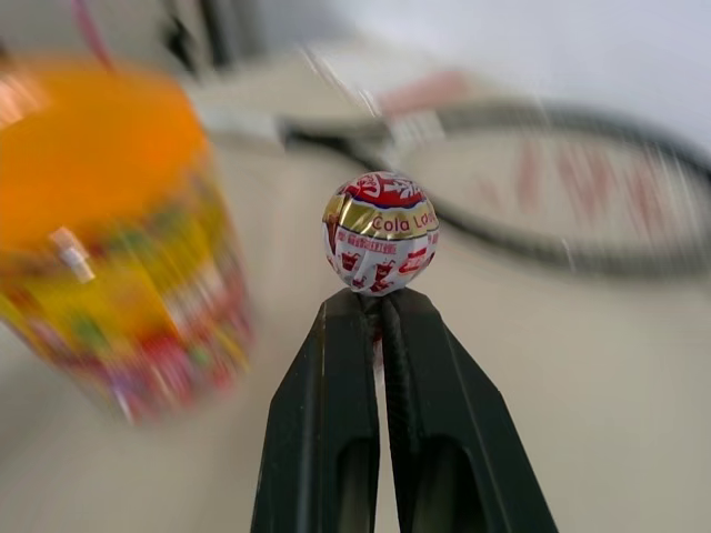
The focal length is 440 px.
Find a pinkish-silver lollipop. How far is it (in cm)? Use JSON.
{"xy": [380, 232], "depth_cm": 8.3}
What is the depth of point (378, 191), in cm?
8.7
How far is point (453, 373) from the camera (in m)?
0.07
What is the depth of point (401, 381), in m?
0.07
